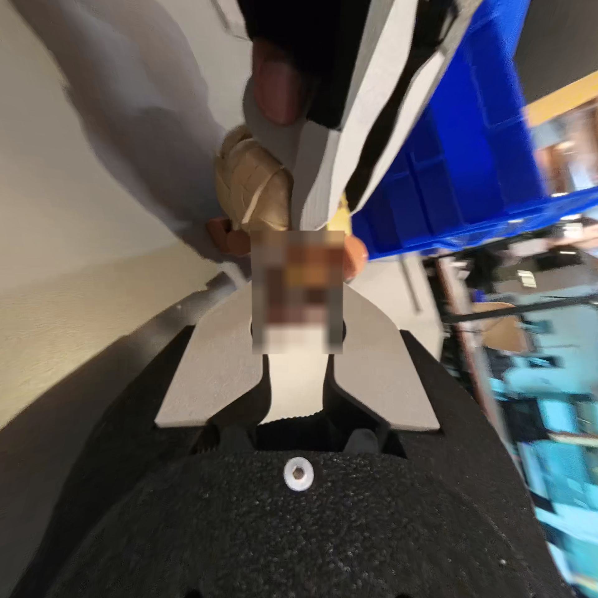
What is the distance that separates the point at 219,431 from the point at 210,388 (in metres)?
0.01

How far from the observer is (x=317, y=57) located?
0.264 ft

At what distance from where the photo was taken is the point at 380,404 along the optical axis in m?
0.07

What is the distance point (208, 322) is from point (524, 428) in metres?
3.47

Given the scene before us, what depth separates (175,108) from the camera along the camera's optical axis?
0.16 meters

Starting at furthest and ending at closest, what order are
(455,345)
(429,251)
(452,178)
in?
(455,345)
(429,251)
(452,178)

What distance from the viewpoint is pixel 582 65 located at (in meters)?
0.42

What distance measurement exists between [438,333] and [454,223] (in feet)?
1.76

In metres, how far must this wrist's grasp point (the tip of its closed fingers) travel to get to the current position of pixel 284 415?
0.10

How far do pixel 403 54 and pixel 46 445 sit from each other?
0.617 feet

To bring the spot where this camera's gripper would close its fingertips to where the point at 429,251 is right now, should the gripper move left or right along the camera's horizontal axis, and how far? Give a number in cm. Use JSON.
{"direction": "right", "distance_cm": 21.5}

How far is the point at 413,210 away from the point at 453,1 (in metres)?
0.14

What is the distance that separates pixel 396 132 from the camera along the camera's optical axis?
12.7 centimetres

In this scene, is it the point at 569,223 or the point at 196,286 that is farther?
the point at 569,223

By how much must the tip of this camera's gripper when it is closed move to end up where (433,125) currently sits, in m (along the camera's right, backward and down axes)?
(0.112, -0.064, -0.136)

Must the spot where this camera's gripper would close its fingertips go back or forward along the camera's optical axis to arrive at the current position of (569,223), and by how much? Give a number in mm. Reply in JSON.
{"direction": "forward", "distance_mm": 1093}

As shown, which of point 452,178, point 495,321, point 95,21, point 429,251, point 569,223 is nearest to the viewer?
point 95,21

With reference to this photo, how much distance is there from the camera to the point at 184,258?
0.483ft

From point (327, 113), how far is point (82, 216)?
113 millimetres

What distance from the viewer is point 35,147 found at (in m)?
0.10

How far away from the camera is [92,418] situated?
3.98 inches

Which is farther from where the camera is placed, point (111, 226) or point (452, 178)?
point (452, 178)

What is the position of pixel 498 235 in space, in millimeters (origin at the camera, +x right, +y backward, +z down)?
(246, -310, -79)

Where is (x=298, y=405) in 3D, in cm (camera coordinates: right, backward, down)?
(-0.1, -19.4, 8.3)

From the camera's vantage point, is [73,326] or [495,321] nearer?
[73,326]

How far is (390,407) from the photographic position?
67 mm

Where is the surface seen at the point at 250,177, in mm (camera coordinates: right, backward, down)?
(-22, -116, -56)
